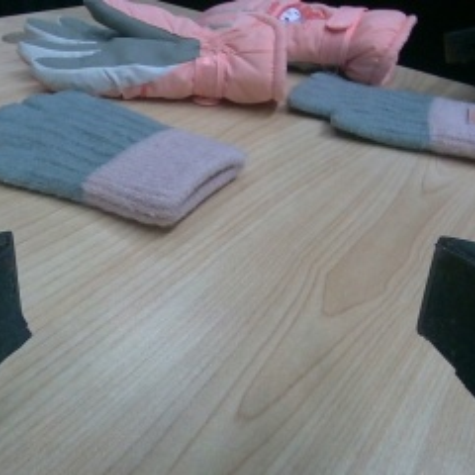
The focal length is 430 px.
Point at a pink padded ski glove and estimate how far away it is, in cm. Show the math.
Position in the image: (163, 58)
Edge pixels: (22, 42), (285, 60)
Size in pixels = √((285 − 22)² + (60 − 42)²) = 264 px
Physical size ≈ 20.0 cm
Depth = focal length × physical size ÷ size in pixels = 430 × 20.0 ÷ 264 = 32.6 cm
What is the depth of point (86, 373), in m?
0.142
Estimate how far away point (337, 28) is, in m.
0.361
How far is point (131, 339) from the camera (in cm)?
15.4
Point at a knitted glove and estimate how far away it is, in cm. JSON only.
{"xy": [80, 151], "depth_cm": 23.7}
